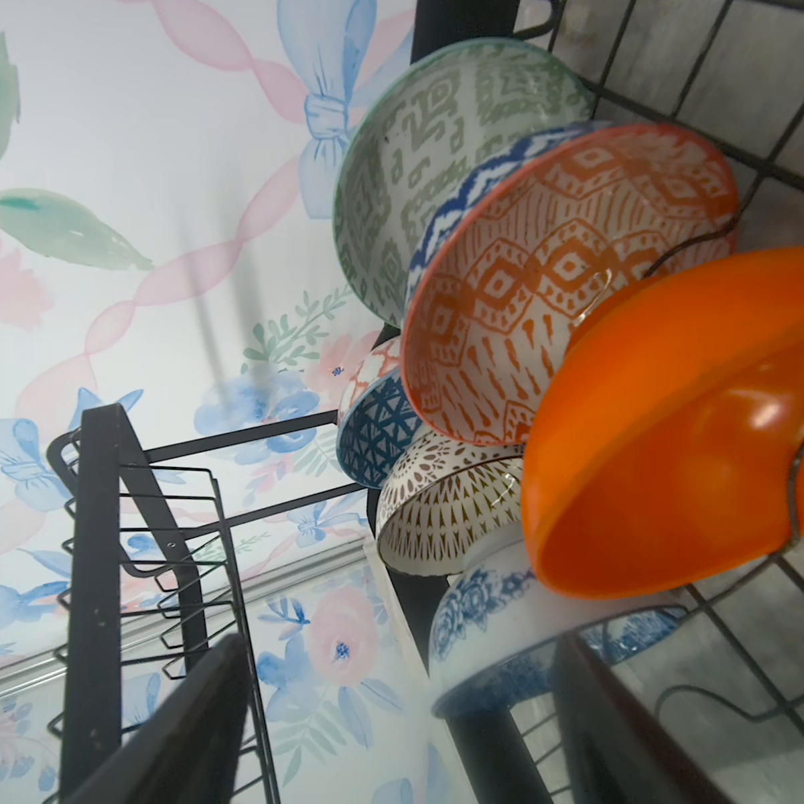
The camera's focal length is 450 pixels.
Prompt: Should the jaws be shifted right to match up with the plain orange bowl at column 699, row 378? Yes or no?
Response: Yes

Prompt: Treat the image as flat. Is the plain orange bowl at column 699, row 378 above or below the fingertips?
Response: Above

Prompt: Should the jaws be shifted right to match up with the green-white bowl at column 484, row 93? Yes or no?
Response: Yes

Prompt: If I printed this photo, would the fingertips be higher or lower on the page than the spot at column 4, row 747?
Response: Higher

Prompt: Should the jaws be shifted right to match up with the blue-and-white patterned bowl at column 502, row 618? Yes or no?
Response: Yes

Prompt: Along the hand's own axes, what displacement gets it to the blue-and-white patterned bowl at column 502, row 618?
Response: 4.0 cm to the right, 5.3 cm down, 5.2 cm forward

